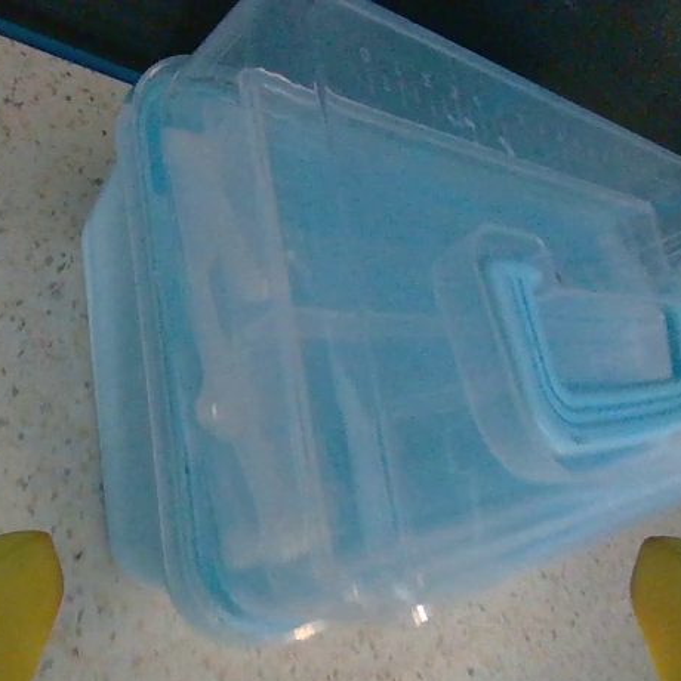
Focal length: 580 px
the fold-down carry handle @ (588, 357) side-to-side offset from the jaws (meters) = right: 0.068
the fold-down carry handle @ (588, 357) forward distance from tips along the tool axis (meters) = 0.078
